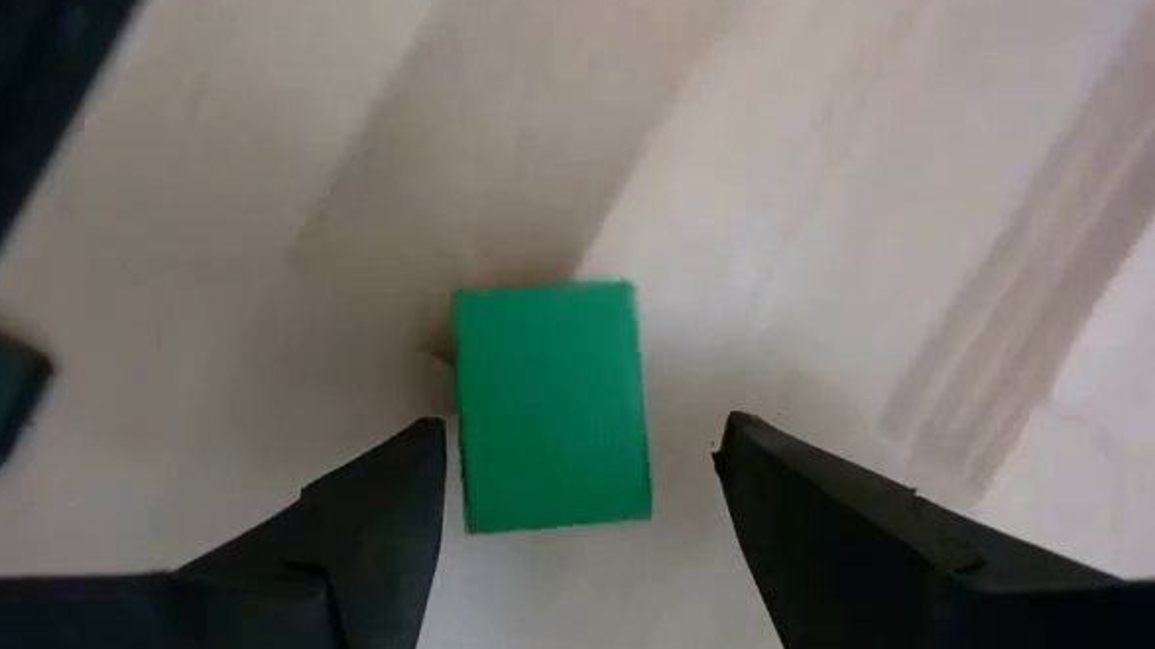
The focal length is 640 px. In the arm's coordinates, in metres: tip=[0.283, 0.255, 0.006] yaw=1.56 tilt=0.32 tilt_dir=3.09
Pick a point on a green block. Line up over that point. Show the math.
Green block: at (549, 380)
Spot straight below the gripper: (590, 439)
Error right in the picture ≈ -0.008 m
Error up in the picture ≈ 0.011 m
Picture right, in the arm's axes = (cos(yaw), sin(yaw)) = (cos(1.56), sin(1.56)) = (0.011, 1.000)
Picture up, in the arm's axes = (-sin(yaw), cos(yaw)) = (-1.000, 0.011)
Move = error right · picture right + error up · picture up = -0.008 · (0.011, 1.000) + 0.011 · (-1.000, 0.011) = (-0.011, -0.008) m
New position = tip + move = (0.283, 0.255) + (-0.011, -0.008) = (0.272, 0.247) m
Distance to move = √((-0.011)² + (-0.008)²) = 0.014 m
Already lined up (within 0.02 m)? 0.014 < 0.02, so yes
